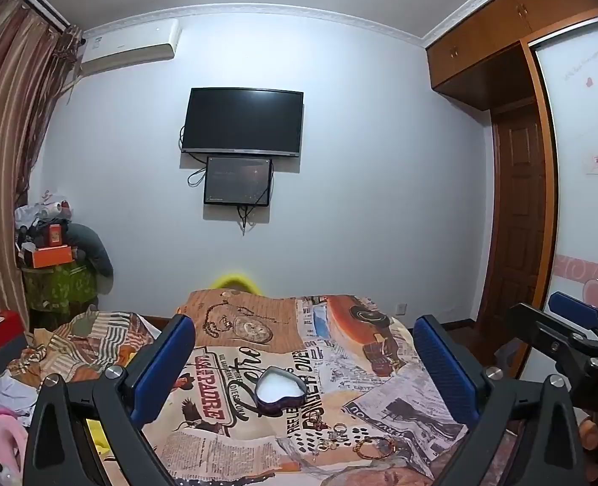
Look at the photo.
farther item, the spot at pixel column 243, row 177 vs the spot at pixel column 349, row 268: the spot at pixel column 349, row 268
distant one of the spot at pixel column 248, row 77, the spot at pixel column 429, row 290: the spot at pixel column 429, row 290
distance camera to the spot at pixel column 312, row 22: 1.48 m
estimated depth of the spot at pixel column 379, row 280: 1.81 m
the spot at pixel column 223, row 62 camera distance: 1.44 m
3D distance between the spot at pixel column 223, row 62 and the spot at pixel column 429, row 290: 2.33 m
the spot at pixel column 243, row 177–the spot at pixel column 312, row 22 distance: 1.38 m
